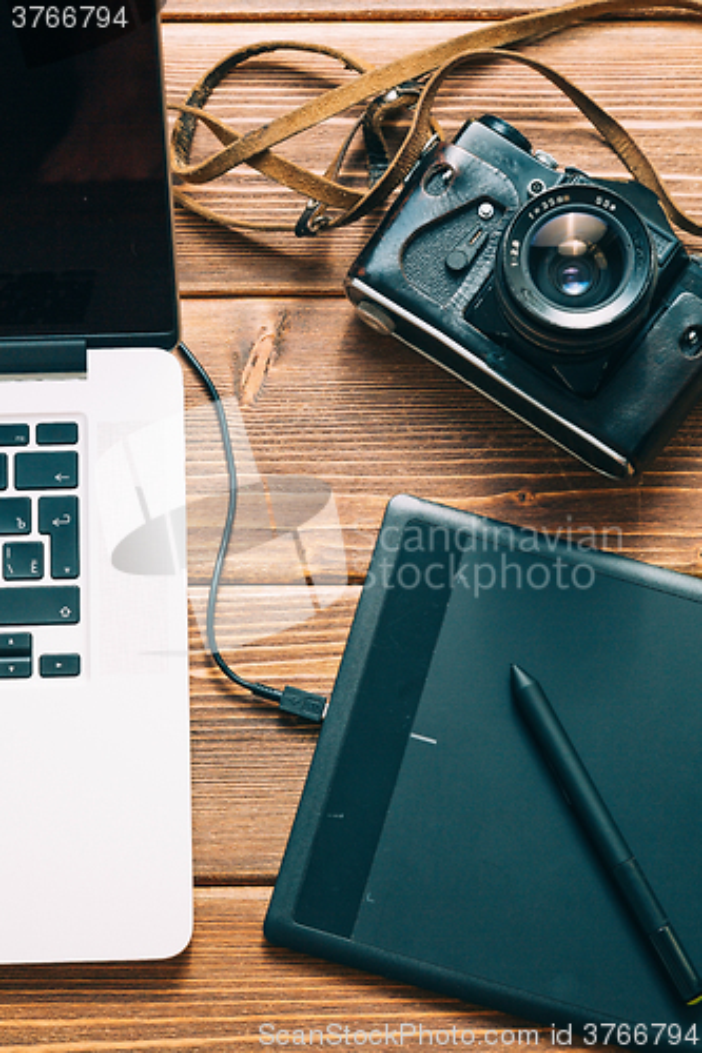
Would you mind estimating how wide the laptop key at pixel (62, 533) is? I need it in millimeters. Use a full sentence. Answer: A gripper closing on the laptop key at pixel (62, 533) needs an opening of about 14 millimeters.
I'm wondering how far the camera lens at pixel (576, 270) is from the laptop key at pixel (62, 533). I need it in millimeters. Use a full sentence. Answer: The 3D distance between the laptop key at pixel (62, 533) and the camera lens at pixel (576, 270) comes to 241 millimeters.
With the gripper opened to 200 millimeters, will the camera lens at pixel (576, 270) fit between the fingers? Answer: Yes
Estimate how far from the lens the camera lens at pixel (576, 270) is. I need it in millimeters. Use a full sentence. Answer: In this image, the depth of the camera lens at pixel (576, 270) is roughly 583 millimeters.
